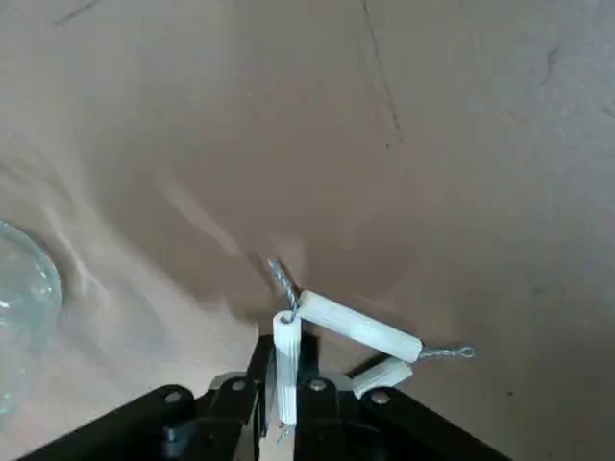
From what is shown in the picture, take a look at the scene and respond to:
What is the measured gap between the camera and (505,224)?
0.467 feet

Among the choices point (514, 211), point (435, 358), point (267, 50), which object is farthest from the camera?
point (435, 358)

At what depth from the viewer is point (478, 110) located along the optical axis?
12.4cm

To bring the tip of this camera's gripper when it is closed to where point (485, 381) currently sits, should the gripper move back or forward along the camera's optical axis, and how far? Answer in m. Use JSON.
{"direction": "forward", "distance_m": 0.020}

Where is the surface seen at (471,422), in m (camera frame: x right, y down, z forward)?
(0.082, 0.094, 0.187)

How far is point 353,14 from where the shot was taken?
11.1cm

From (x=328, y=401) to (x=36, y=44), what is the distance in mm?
133

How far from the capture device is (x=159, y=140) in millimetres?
123

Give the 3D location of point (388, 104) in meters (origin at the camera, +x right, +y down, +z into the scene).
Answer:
(0.026, -0.043, 0.122)

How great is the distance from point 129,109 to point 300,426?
0.106 meters

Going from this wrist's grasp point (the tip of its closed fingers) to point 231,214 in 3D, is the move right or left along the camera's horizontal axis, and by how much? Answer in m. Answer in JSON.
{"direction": "left", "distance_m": 0.020}

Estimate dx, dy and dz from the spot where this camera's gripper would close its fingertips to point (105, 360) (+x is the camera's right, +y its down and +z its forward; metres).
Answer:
(-0.080, 0.003, 0.003)

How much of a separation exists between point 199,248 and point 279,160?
45 mm

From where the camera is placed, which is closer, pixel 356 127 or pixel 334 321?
pixel 356 127

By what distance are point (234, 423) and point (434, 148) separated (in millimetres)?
105

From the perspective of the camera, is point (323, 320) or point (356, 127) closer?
point (356, 127)

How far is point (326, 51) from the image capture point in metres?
0.114

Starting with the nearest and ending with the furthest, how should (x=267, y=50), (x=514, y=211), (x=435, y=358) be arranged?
1. (x=267, y=50)
2. (x=514, y=211)
3. (x=435, y=358)

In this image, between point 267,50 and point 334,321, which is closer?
point 267,50

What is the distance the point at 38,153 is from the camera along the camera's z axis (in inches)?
4.81

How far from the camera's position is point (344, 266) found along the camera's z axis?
146mm

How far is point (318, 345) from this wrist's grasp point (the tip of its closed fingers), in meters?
0.014

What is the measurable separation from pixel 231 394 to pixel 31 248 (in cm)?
9.2

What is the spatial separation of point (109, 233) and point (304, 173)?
75 mm

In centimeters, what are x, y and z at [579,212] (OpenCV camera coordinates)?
(10.4, -0.9, 14.2)

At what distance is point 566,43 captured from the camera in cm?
11.7

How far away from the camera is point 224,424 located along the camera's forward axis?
8.4cm
